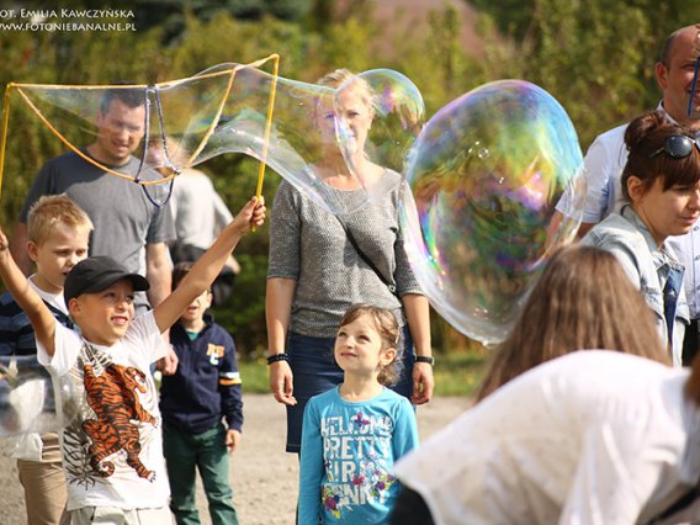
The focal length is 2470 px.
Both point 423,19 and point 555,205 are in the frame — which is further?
point 423,19

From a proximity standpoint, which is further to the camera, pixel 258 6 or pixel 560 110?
pixel 258 6

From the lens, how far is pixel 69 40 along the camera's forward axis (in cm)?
2839

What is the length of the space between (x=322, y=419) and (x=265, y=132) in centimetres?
176

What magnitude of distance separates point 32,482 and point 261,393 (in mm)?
11445

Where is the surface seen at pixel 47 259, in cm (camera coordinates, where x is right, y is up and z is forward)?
(-122, 1, 993)

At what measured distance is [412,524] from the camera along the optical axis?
5.41m

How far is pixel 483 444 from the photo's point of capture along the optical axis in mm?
4923

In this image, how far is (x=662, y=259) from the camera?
26.5ft

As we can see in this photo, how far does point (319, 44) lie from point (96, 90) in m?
36.7

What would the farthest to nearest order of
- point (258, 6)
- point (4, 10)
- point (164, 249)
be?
point (258, 6)
point (4, 10)
point (164, 249)

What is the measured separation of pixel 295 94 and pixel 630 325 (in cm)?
504

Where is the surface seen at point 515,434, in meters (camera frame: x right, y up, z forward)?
(0.33, -0.34, 4.87)

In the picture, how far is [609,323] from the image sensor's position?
5.51 metres

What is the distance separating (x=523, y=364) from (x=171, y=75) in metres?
25.3

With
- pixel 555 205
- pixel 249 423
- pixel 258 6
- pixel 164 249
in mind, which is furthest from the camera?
pixel 258 6

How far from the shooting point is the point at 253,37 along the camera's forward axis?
3738cm

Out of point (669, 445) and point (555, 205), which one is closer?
point (669, 445)

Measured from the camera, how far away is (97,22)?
28567 mm

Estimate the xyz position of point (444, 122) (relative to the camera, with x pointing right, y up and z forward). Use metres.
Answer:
(0.34, 0.50, 8.81)

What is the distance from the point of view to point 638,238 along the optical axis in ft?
25.8

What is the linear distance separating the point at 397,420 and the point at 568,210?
105 centimetres

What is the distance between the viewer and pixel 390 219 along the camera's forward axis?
9.80 metres
